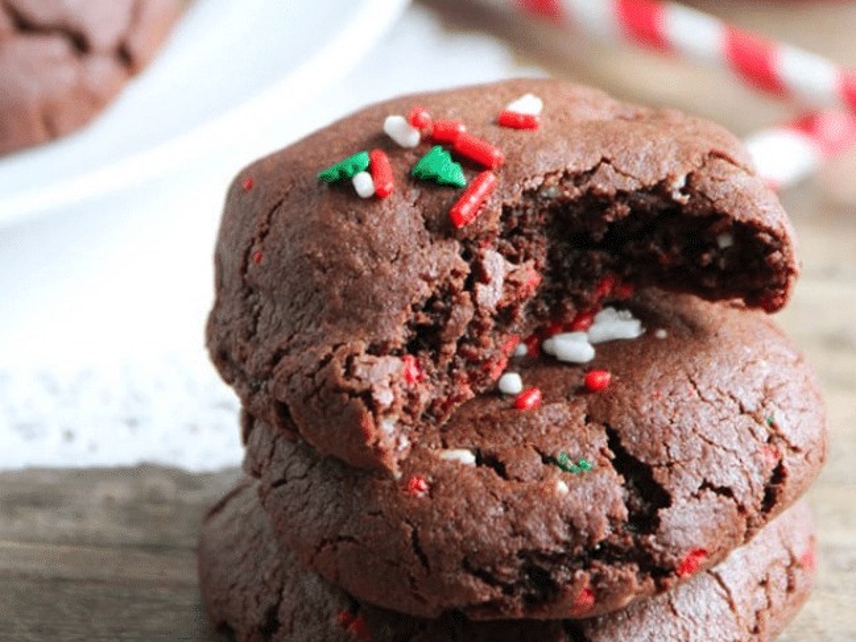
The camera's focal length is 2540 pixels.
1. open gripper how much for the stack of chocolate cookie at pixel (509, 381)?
roughly 2.5 inches
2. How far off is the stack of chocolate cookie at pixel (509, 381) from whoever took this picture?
roughly 10.8 inches
